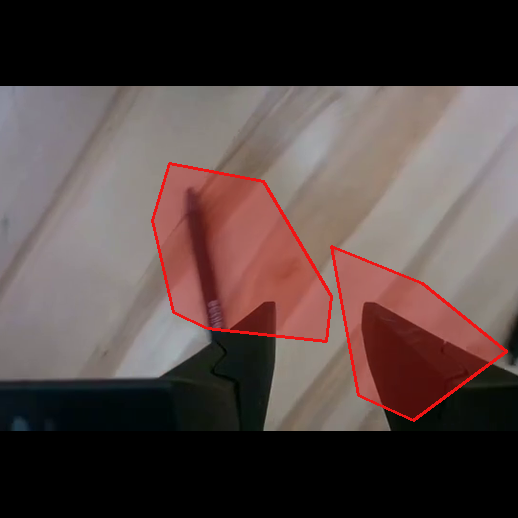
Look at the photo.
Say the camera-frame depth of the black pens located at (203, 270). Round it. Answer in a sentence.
In this image, the depth of the black pens located at (203, 270) is roughly 17 centimeters.
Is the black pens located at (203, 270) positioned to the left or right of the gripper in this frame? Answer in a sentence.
Compared with the jaws, the black pens located at (203, 270) are off to the left.
